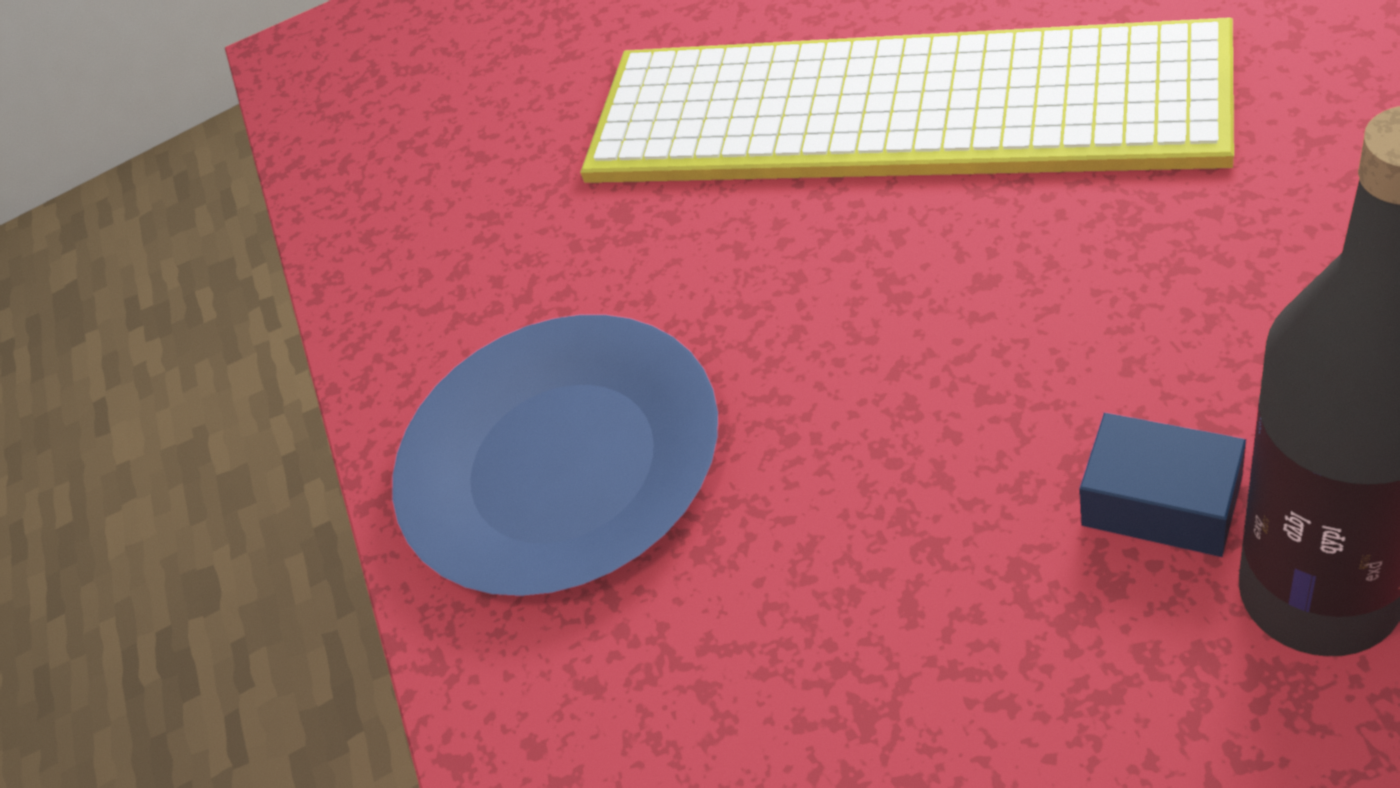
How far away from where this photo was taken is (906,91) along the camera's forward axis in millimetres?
961

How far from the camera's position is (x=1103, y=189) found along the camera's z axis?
0.886 m

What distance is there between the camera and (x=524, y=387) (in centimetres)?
89.1

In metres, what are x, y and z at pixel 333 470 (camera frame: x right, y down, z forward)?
(-0.550, 0.115, 2.108)

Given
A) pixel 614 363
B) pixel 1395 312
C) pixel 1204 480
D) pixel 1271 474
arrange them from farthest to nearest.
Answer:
pixel 614 363
pixel 1204 480
pixel 1271 474
pixel 1395 312

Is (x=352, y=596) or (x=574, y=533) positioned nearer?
(x=574, y=533)

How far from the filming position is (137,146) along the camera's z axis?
106.93 inches

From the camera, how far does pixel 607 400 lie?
87.2 cm

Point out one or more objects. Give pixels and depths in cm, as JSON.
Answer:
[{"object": "keyboard", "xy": [924, 105], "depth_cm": 94.7}, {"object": "plate", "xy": [555, 454], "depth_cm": 85.6}]

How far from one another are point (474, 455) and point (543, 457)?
4.6cm

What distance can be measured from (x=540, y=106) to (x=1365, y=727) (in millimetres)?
710

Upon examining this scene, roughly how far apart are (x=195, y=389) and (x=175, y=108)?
70.6 cm

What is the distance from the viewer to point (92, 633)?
6.651 ft

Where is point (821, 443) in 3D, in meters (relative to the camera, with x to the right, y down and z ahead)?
(0.071, 0.029, 0.819)

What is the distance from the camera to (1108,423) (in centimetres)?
73.5

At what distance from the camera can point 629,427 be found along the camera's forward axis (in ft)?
2.805

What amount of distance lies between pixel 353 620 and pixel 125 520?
18.55 inches

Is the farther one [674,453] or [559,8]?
[559,8]
